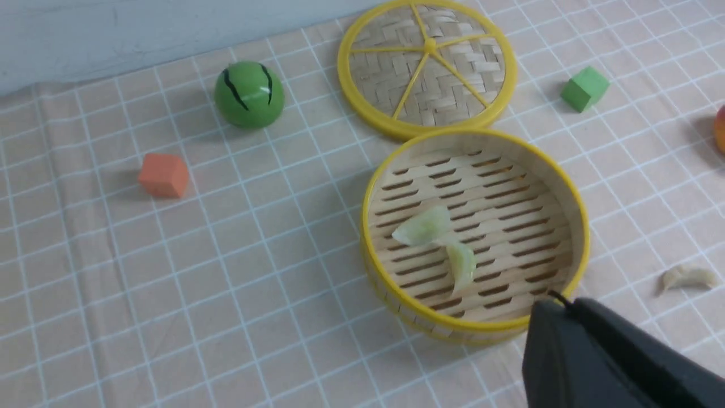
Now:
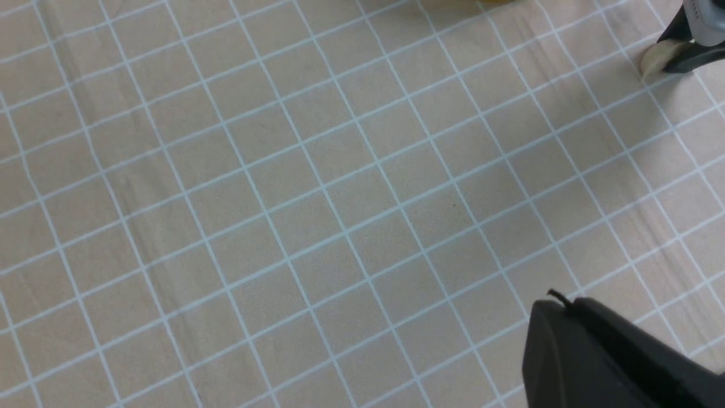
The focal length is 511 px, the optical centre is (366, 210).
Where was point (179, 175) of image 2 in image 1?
out of view
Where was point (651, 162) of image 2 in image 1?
out of view
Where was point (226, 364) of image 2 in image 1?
out of view
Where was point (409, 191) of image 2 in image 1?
out of view
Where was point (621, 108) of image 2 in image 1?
out of view
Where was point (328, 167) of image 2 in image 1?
out of view
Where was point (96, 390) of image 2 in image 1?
out of view
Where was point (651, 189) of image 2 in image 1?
out of view
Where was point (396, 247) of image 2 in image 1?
out of view
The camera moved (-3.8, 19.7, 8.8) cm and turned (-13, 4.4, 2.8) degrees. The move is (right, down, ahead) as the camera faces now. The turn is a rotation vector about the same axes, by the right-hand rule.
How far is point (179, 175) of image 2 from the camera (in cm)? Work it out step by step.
Same point in image 1: out of view, so can't triangulate
Depth: about 39.1 cm
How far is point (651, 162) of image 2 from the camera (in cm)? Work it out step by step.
Same point in image 1: out of view, so can't triangulate
Depth: about 43.6 cm
